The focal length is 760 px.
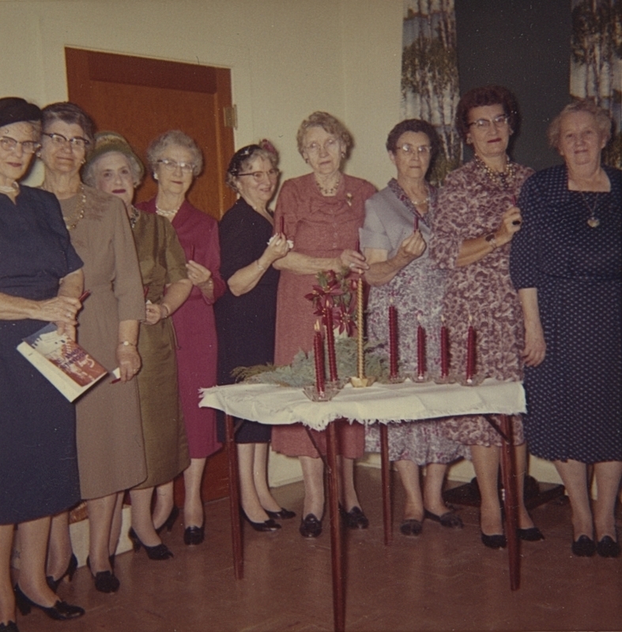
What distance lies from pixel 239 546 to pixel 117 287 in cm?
108

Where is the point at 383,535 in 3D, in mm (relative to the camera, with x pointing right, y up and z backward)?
(320, -966, -3363)

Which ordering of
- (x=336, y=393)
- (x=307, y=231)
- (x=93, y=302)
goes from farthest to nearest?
(x=307, y=231) > (x=93, y=302) > (x=336, y=393)

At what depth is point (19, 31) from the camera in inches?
135

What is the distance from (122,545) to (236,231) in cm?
147

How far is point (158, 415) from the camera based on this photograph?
10.3 feet

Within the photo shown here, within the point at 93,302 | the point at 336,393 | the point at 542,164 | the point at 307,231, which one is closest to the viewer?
the point at 336,393

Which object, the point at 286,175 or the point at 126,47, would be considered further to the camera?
the point at 286,175

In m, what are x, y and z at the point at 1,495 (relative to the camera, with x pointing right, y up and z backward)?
(-0.97, -0.57, -2.40)

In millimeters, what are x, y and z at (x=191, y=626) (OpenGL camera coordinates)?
(-394, -1024, -2521)

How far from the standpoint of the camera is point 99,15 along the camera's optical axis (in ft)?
12.1

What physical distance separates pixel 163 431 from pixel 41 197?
3.59 ft

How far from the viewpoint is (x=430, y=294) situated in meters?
3.28

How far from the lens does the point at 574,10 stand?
3566 mm

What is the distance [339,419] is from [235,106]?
2.48 m

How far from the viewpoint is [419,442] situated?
3.36 meters

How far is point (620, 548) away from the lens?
9.86 feet

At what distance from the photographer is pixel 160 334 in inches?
125

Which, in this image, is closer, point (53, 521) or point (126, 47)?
point (53, 521)

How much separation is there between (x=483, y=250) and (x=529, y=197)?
0.27 metres

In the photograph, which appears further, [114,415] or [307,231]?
[307,231]

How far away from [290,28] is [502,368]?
2.57 metres

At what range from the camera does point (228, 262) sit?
11.5 ft
